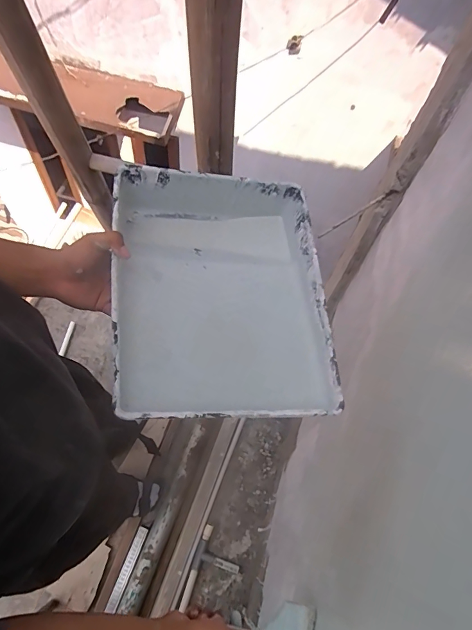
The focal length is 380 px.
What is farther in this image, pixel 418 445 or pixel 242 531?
pixel 242 531

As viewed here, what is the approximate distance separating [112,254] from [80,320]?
1222 mm

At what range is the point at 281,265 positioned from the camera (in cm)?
59.7

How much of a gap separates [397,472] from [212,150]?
741 millimetres

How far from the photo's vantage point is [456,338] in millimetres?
762

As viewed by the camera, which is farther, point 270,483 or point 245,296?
point 270,483

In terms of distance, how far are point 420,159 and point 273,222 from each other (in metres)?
0.33

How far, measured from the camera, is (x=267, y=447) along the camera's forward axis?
54.04 inches

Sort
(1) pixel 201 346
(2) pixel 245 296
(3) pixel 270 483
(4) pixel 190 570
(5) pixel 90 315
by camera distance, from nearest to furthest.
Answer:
(1) pixel 201 346 < (2) pixel 245 296 < (4) pixel 190 570 < (3) pixel 270 483 < (5) pixel 90 315

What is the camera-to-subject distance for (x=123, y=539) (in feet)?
3.73

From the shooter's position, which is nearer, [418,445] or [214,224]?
[214,224]

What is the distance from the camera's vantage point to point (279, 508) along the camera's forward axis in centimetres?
110.2

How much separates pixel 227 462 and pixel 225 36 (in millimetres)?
1195

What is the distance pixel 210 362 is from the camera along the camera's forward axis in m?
0.48

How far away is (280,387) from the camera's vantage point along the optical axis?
47.4cm

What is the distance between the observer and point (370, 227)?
37.28 inches

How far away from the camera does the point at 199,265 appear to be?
0.57 metres

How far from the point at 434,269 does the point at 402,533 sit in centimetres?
52.8

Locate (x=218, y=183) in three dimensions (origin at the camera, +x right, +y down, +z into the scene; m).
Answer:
(-0.032, -0.188, 0.587)

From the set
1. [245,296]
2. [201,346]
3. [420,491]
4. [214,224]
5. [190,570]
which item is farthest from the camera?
[190,570]

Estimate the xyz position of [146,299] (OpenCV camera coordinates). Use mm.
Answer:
(-124, -17, 506)

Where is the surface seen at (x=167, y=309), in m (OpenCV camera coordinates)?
(-0.096, -0.004, 0.510)

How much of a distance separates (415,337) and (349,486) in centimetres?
35.2
